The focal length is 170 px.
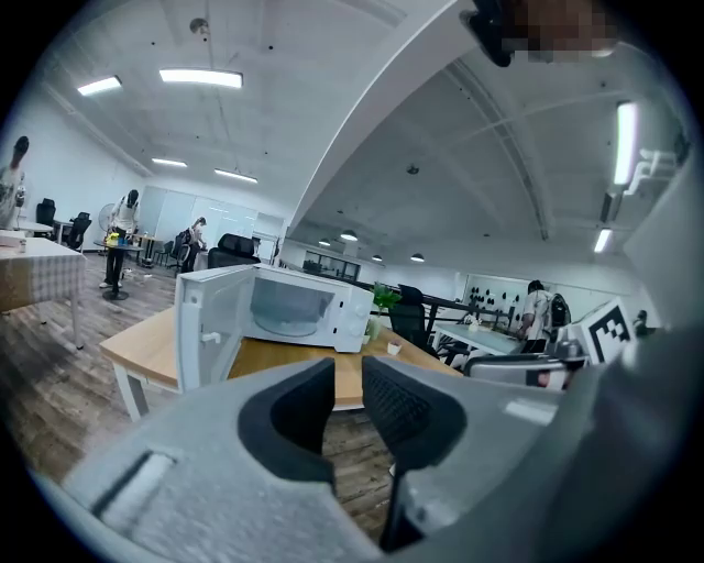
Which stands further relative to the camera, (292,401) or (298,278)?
(298,278)

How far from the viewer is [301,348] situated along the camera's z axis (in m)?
0.551

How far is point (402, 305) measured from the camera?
1365 millimetres

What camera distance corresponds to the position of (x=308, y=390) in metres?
0.073

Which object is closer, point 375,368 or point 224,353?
point 375,368

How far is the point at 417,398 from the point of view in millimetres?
57

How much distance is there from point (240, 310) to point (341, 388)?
0.358 metres

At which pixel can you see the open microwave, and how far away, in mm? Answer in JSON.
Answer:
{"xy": [343, 315], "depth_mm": 583}

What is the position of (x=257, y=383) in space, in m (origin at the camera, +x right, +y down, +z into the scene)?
(-0.045, 0.049, 0.065)

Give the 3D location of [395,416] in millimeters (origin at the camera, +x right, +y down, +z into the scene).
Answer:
(21, 67, 67)

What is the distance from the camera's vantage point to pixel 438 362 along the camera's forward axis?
0.683 m

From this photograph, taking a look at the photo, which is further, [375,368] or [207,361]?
[207,361]

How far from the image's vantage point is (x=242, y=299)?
1.419 ft

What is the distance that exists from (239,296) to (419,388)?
18.35 inches

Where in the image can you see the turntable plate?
(283, 327)

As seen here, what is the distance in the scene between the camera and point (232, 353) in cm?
35.5

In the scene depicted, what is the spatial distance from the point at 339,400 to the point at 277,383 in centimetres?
38.0

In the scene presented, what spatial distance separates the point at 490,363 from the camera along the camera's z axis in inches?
5.87
